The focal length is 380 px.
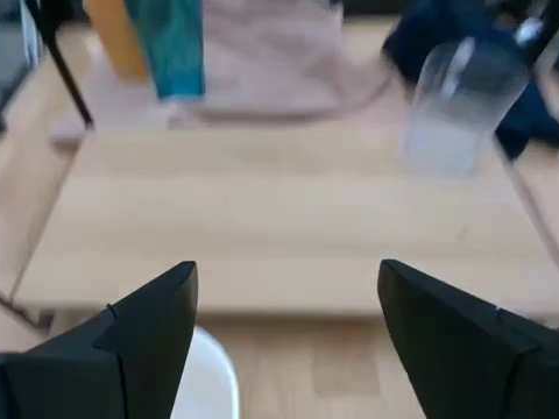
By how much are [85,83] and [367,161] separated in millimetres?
389

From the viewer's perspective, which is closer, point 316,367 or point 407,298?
point 407,298

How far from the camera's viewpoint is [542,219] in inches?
14.69

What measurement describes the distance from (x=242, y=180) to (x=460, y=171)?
192 millimetres

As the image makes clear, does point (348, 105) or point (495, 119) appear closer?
point (495, 119)

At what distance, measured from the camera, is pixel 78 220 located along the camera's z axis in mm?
300

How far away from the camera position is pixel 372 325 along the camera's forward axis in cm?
30.2

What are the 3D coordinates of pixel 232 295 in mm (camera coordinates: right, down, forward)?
(-34, 60, 264)

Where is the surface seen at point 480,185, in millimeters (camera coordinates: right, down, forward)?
(170, -20, 335)

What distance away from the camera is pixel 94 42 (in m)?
0.566

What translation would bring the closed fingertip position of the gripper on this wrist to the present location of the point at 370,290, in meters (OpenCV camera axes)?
(0.061, 0.037, 0.160)

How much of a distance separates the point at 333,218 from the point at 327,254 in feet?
0.114

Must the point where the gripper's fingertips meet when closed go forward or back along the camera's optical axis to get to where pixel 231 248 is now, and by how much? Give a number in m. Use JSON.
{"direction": "forward", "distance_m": 0.178}

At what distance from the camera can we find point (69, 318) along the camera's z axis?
0.967ft

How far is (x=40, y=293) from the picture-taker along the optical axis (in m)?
0.259

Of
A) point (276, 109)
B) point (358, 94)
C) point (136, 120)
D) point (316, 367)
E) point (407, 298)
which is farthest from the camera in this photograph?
point (358, 94)

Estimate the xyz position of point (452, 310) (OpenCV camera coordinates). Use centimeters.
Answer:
(3.3, 2.0, 7.6)

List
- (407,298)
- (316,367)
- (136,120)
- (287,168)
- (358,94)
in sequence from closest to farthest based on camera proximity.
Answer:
1. (407,298)
2. (316,367)
3. (287,168)
4. (136,120)
5. (358,94)

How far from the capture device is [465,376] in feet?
0.236

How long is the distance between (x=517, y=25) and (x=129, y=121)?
0.577 meters

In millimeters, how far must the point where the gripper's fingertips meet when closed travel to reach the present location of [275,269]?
170

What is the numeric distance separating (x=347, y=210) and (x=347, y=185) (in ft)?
0.090

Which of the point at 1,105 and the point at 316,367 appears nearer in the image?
the point at 316,367

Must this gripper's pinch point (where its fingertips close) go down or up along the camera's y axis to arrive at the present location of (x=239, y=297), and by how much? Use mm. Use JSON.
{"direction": "down", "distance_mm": 42}

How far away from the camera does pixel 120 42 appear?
0.449 m

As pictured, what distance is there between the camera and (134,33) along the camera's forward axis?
15.82 inches

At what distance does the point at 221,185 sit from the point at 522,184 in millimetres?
304
